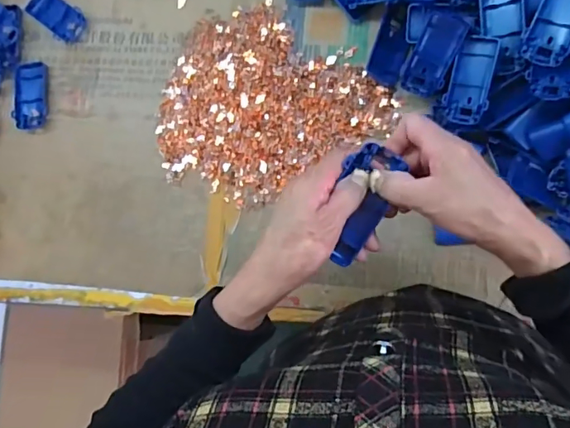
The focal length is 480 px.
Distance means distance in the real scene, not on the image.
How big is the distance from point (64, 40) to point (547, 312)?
0.688 metres

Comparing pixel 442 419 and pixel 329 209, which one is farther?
pixel 329 209

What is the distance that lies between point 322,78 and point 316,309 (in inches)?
11.52

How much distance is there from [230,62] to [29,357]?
2.785 feet

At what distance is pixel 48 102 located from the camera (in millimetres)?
691

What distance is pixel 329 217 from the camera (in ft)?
1.123

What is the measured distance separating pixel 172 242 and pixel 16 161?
0.259 metres

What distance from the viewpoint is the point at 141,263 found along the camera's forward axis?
0.657 m

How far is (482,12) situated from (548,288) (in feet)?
1.130

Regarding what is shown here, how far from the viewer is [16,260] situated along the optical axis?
69.3 cm

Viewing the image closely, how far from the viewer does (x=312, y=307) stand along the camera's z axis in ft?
1.994

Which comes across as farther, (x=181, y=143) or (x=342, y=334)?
(x=181, y=143)

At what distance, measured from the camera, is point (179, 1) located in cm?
66.3

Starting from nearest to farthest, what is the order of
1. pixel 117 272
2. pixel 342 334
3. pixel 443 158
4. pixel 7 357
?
pixel 443 158 → pixel 342 334 → pixel 117 272 → pixel 7 357

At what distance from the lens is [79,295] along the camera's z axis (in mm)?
674

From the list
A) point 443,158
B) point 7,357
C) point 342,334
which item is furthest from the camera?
point 7,357

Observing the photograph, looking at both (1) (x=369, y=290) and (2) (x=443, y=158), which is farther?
(1) (x=369, y=290)

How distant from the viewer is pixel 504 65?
0.519 metres

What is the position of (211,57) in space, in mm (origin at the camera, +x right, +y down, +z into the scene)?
(-96, -208, 639)

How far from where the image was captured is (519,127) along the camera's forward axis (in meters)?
0.520

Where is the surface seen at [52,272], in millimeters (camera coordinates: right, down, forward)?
(-311, 78, 678)

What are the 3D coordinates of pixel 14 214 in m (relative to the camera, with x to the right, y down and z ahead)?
(-0.377, -0.001, 0.706)

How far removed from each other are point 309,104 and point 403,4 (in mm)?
167
